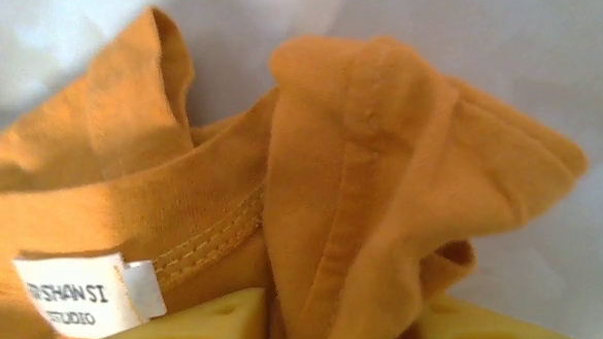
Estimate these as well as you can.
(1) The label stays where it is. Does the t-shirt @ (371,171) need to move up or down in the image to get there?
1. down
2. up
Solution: 1.
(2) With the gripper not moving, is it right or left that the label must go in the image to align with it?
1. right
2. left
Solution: 1.
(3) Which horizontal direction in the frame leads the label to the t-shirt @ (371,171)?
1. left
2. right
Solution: 2.
